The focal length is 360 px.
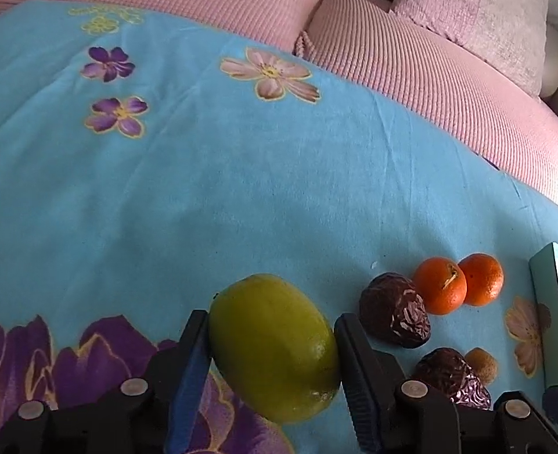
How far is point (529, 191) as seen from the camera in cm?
35.2

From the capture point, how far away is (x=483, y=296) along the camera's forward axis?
0.668ft

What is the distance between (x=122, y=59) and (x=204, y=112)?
0.287 ft

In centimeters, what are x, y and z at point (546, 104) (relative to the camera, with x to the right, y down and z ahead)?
(71.2, -32.2, 71.1)

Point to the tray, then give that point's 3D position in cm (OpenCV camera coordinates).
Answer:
[549,299], at (22.4, 6.0, 22.8)

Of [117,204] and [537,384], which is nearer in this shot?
[117,204]

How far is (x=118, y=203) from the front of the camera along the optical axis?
0.172 meters

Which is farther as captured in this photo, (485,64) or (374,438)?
(485,64)

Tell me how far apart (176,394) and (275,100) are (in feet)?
0.782

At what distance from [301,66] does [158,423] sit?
317mm

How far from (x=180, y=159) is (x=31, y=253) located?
0.101 meters

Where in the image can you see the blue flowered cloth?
(90, 195)

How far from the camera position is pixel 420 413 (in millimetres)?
67

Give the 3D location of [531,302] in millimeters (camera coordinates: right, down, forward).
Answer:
(218, 65, 247)

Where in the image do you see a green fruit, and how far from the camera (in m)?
(273, 349), 0.096 m

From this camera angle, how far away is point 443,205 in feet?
0.877

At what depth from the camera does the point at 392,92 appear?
395mm

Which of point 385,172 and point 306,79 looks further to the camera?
point 306,79

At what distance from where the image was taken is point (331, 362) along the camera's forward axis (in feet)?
0.329

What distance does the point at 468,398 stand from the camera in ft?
0.494
